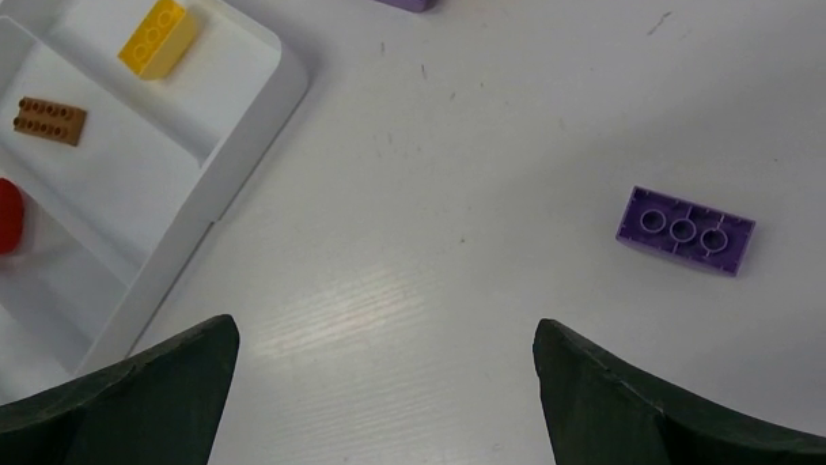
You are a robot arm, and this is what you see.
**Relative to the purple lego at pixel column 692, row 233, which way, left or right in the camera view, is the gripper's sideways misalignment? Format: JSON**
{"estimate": "left"}

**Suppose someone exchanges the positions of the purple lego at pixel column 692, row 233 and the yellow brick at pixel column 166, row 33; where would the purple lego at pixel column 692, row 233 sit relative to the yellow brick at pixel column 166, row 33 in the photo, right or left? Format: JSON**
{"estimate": "left"}

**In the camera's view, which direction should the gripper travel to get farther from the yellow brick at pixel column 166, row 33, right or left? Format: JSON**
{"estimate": "right"}

